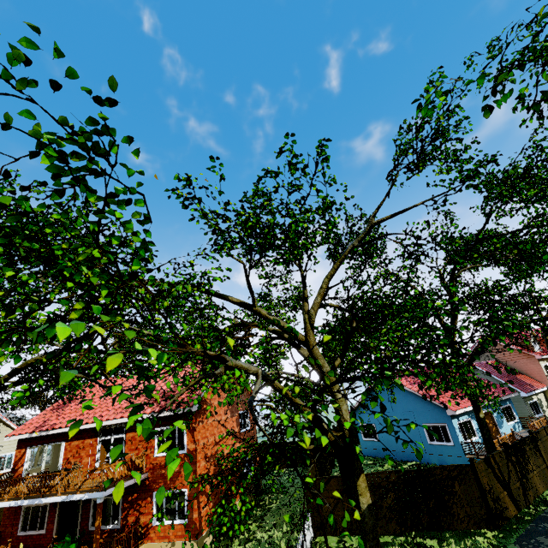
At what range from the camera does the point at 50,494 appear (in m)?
13.6

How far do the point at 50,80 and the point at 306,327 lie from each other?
27.0 ft

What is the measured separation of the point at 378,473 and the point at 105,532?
14679 millimetres

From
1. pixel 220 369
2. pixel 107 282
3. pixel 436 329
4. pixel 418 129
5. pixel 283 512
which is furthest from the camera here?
pixel 283 512

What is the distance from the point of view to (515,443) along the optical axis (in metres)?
14.9

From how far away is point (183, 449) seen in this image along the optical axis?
16.8m

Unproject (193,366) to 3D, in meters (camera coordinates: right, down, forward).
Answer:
(-1.79, 2.05, 6.11)

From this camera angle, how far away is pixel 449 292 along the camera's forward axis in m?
16.6

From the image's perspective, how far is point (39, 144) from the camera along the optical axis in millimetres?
2176

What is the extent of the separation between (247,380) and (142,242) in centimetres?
527

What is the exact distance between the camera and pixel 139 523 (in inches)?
552

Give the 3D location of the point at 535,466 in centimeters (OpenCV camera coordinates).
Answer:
(1427, 1049, 1495)

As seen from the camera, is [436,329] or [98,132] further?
[436,329]

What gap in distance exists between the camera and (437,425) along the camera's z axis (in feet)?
68.6

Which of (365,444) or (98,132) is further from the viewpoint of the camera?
(365,444)

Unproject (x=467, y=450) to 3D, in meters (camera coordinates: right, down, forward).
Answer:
(13.55, 12.35, 19.14)

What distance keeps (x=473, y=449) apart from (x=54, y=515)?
26.5m

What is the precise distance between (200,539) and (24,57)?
61.8 feet

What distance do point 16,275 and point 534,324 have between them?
2050 centimetres

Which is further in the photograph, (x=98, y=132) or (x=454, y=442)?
(x=454, y=442)

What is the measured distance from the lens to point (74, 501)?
16422 millimetres

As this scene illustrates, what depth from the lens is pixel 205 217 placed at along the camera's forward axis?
6652 mm

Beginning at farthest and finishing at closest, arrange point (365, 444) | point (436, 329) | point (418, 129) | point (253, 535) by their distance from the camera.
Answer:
point (365, 444), point (253, 535), point (418, 129), point (436, 329)
